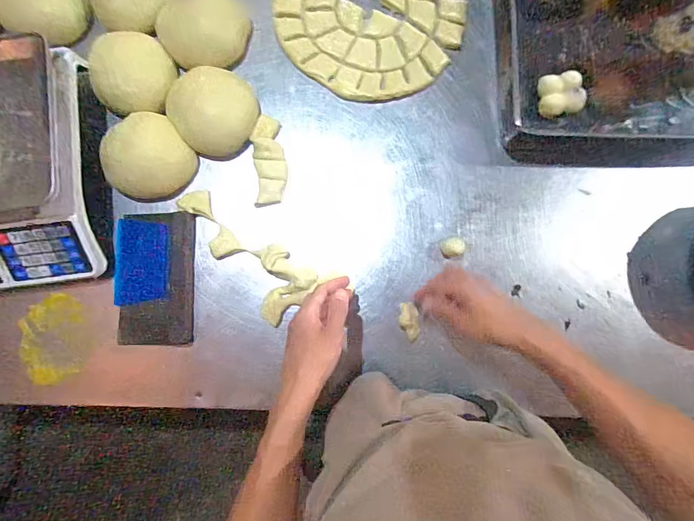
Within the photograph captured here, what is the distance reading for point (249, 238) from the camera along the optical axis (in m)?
0.583

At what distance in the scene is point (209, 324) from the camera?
0.583m

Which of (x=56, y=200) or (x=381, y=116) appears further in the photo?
(x=381, y=116)

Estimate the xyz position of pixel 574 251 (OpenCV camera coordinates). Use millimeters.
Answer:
(341, -14, 576)

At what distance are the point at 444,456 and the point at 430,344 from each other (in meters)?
0.233

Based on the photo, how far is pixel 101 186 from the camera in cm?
54.6

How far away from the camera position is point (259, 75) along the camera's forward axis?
595 mm

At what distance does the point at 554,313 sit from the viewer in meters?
0.556

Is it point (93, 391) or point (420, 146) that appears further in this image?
point (93, 391)

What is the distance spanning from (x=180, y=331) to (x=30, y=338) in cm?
23.6

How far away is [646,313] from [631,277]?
0.183 ft

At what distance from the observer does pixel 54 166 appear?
49.1 cm

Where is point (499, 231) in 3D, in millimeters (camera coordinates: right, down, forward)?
(230, -44, 578)

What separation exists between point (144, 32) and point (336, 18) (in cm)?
29.3

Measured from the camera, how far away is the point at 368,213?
1.985ft

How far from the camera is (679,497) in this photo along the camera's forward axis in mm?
307

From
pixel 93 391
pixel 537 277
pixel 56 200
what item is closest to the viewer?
pixel 56 200

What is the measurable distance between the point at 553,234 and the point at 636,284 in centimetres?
13.2

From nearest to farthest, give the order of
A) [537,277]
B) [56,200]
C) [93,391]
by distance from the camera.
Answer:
1. [56,200]
2. [537,277]
3. [93,391]

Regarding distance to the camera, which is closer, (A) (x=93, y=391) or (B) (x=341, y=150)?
(B) (x=341, y=150)

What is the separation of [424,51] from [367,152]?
17.2 cm

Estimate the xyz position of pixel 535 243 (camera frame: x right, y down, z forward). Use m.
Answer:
(0.283, -0.025, 0.577)

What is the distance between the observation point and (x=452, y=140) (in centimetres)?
59.4
